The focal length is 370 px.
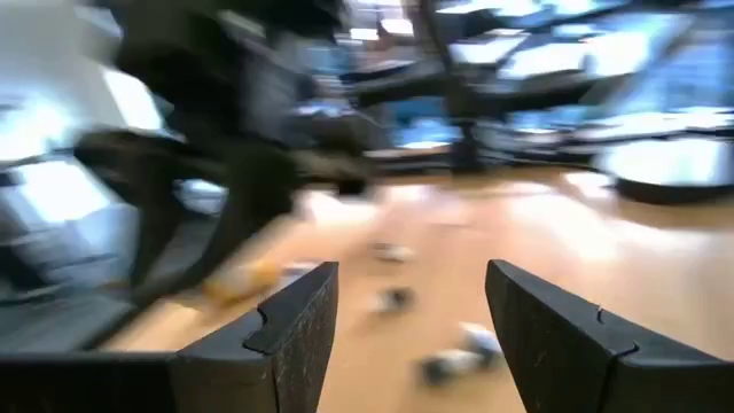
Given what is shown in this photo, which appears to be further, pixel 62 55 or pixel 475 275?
pixel 62 55

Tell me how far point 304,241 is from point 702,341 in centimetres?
48.5

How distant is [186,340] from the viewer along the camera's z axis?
1.447 ft

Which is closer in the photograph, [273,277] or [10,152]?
[273,277]

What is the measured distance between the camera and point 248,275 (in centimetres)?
48.9

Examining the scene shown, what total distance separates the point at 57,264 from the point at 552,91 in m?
3.775

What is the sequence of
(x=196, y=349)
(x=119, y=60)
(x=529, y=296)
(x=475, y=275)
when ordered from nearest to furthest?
(x=196, y=349)
(x=529, y=296)
(x=119, y=60)
(x=475, y=275)

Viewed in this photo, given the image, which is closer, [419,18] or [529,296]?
[529,296]

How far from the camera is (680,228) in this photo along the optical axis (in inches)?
15.77

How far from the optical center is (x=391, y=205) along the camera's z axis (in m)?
0.645

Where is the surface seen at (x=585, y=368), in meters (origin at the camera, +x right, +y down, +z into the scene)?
(0.037, 0.027, 0.063)

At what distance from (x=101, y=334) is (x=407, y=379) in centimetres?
41.5

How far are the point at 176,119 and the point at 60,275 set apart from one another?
3.732 metres

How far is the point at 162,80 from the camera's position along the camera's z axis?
0.591 ft

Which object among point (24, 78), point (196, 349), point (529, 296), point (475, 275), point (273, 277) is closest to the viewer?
point (196, 349)

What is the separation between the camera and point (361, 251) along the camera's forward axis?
526mm

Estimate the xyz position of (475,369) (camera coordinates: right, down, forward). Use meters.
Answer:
(0.087, 0.132, 0.306)

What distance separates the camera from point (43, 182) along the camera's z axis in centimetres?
307.3

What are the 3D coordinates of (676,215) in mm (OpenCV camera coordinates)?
(354, 6, 425)

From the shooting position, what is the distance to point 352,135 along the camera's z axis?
18.4 centimetres

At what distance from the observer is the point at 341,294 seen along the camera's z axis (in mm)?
449

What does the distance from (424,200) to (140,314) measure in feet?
1.515

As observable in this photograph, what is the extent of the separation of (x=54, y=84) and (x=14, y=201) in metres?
1.504
